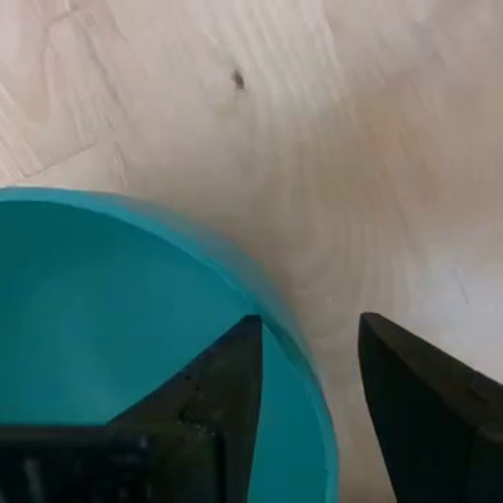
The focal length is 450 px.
Prompt: would 4.4 centimetres of forward travel leave the gripper short of the blue bowl near (37, 298)
Answer yes or no.
Response: Yes.

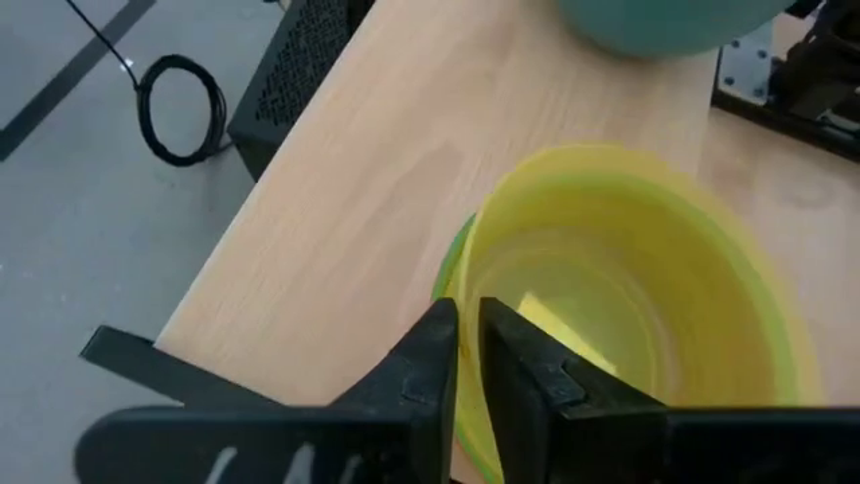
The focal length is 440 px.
Prompt: would 3 centimetres of forward travel leave the gripper short of the yellow bowl near (608, 249)
Answer yes or no.
Response: Yes.

